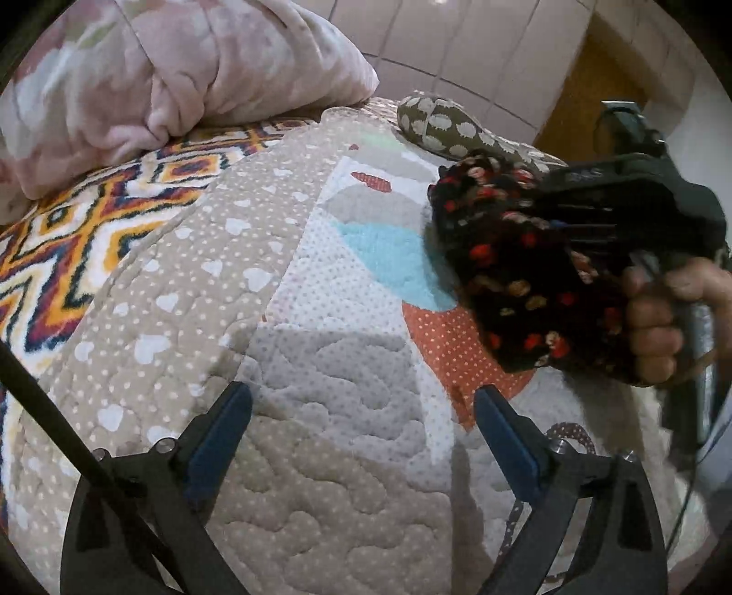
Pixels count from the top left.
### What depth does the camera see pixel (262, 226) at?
That's 169 millimeters.

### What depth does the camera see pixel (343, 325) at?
That's 141 millimeters.

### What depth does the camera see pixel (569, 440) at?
That's 130 millimeters.

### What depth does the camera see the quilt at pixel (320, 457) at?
That's 95 millimeters.

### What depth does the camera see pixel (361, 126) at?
That's 449 millimeters.

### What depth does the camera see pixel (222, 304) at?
That's 125 millimeters.

